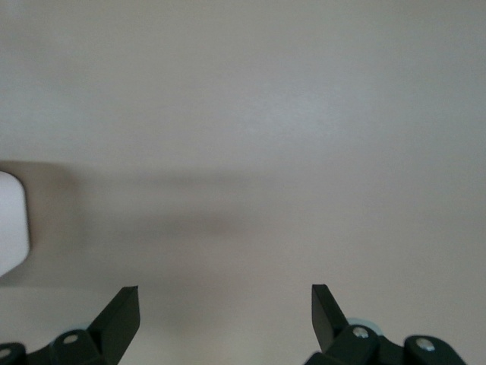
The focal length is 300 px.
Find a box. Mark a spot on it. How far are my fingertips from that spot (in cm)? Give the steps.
Where the fingertips would meet: at (225, 290), depth ≈ 16.4 cm
Box: at (11, 225), depth ≈ 53.1 cm
Forward = object depth − fingertip depth = 53.1 − 16.4 = 36.7 cm
Right of the fingertips ≈ -41.5 cm
Down from the fingertips ≈ 1.6 cm
Distance = √(forward² + right² + down²) = √(36.7² + (-41.5)² + 1.6²) = 55.4 cm
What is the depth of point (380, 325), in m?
0.61
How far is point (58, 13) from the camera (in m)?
0.53
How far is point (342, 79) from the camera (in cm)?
53.7
